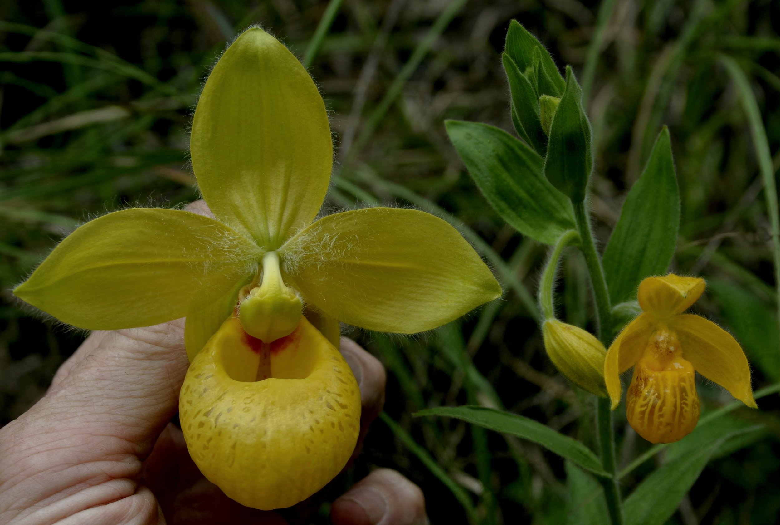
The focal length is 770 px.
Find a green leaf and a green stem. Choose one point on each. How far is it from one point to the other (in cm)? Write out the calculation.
Green leaf: pixel (522, 431), depth ≈ 17.9 cm
Green stem: pixel (605, 338), depth ≈ 18.6 cm
Difference across the image ≈ 3.0 cm
Depth difference = 18.6 − 17.9 = 0.7 cm
Total distance = √(difference across the image² + depth difference²) = √(3.0² + 0.7²) = 3.1 cm
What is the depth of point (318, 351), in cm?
18.0
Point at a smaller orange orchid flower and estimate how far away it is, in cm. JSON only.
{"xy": [672, 360], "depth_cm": 16.3}
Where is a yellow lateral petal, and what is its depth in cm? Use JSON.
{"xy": [138, 269], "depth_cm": 17.2}
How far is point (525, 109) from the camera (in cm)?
17.8
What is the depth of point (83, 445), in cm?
18.0
